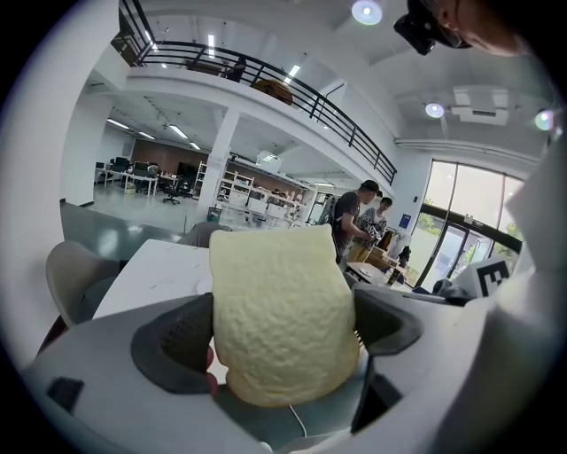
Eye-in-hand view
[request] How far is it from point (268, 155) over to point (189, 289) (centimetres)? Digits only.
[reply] 240.5
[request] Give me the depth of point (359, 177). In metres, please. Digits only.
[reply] 3.055
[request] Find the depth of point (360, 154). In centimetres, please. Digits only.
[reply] 301.2
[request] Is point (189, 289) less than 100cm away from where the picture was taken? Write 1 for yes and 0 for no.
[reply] 1
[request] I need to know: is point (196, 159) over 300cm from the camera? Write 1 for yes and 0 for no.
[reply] 1
